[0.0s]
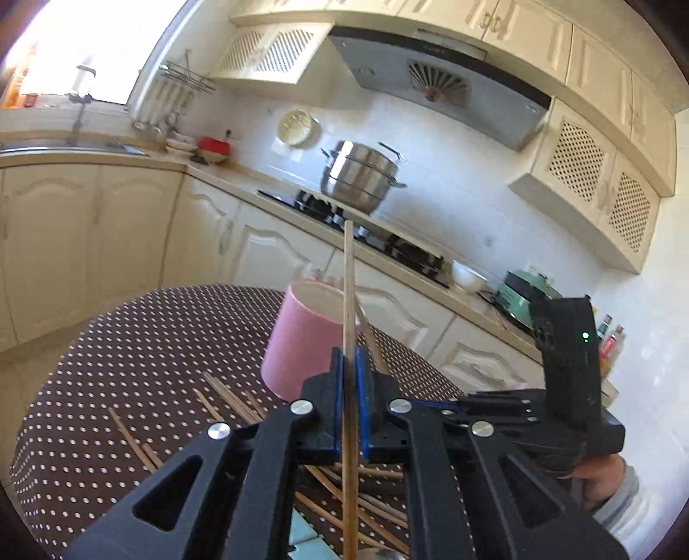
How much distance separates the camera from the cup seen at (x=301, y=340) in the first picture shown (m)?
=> roughly 0.231 meters
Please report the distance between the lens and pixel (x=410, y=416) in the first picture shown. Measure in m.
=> roughly 0.072 meters
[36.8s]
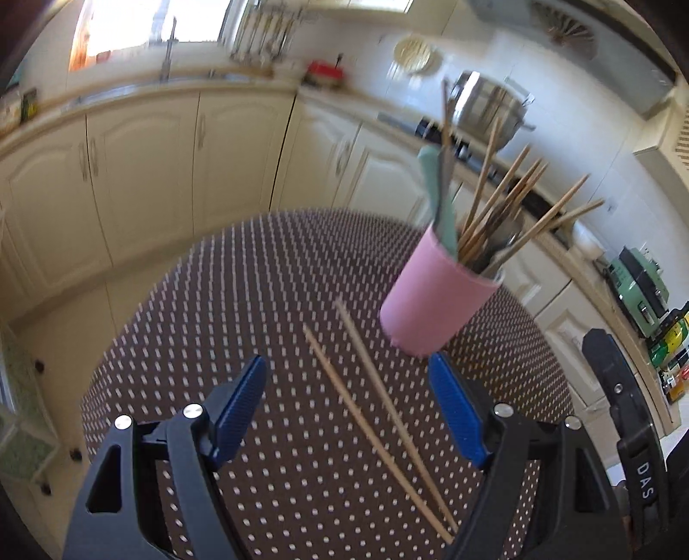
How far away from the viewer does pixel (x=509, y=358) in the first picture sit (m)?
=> roughly 0.684 meters
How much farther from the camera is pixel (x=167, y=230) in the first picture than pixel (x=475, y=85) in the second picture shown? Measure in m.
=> 0.398 meters
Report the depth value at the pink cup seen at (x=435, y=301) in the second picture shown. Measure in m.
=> roughly 0.211 meters
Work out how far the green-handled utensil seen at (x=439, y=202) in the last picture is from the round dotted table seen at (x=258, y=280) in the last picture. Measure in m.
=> roughly 0.186 meters
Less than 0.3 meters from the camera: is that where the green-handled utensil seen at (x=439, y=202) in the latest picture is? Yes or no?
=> yes
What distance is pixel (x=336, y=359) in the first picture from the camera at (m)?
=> roughly 0.109 meters
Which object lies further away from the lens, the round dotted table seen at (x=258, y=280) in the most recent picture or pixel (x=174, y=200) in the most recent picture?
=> pixel (x=174, y=200) in the most recent picture
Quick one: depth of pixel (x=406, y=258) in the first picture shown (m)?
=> roughly 0.926 meters
